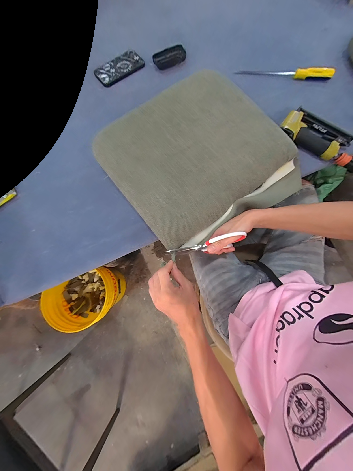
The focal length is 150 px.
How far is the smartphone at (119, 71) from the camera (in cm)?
51.9
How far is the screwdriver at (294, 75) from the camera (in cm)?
51.3
